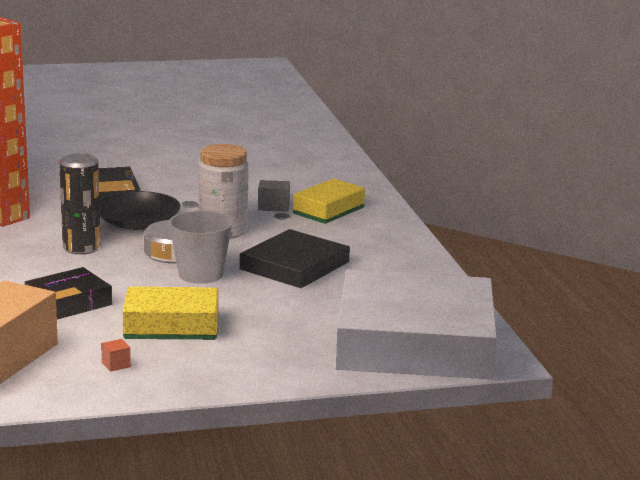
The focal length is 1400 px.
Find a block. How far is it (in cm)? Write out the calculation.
Location: (116, 355)
Opposite edges: (113, 341), (119, 369)
Size in the image = sqrt((119 - 113)**2 + (369 - 341)**2) = 29 px
Real size ~ 3.4 cm
Distance from the camera = focal length * real size / size in the image = 1400 * 3.4 / 29 = 164.1 cm
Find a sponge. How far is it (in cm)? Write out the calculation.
Location: (171, 313)
Opposite edges: (123, 312), (217, 313)
Size in the image = sqrt((217 - 123)**2 + (313 - 312)**2) = 94 px
Real size ~ 11.4 cm
Distance from the camera = focal length * real size / size in the image = 1400 * 11.4 / 94 = 169.8 cm
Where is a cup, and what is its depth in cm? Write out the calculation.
Location: (200, 244)
Opposite edges: (174, 247), (227, 247)
Size in the image = 227 - 174 = 53 px
Real size ~ 7.0 cm
Distance from the camera = focal length * real size / size in the image = 1400 * 7.0 / 53 = 184.9 cm
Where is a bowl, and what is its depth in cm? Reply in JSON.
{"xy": [137, 209], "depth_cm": 211.0}
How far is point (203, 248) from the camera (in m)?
1.848
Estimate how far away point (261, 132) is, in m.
2.503
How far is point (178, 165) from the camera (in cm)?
232.1
